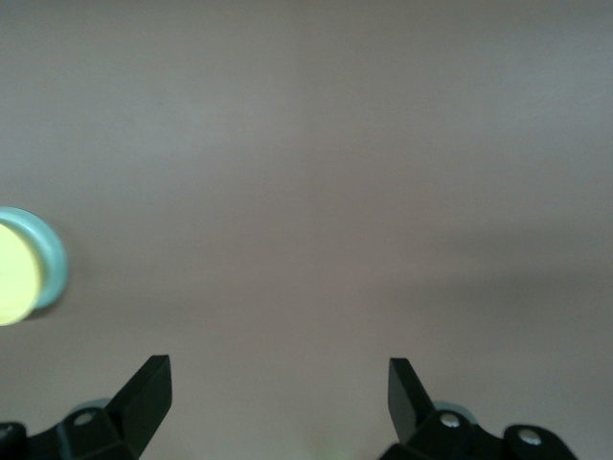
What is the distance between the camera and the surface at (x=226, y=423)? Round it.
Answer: I'd say 26 in.
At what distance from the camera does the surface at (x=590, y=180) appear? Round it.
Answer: About 21 in.
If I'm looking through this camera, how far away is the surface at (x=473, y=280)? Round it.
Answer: I'd say 23 in.
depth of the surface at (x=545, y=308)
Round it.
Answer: Roughly 23 in from the viewpoint.
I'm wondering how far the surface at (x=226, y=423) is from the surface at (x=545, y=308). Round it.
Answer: It's about 23 in.
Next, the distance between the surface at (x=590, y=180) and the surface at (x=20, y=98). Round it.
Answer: Somewhere around 34 in.
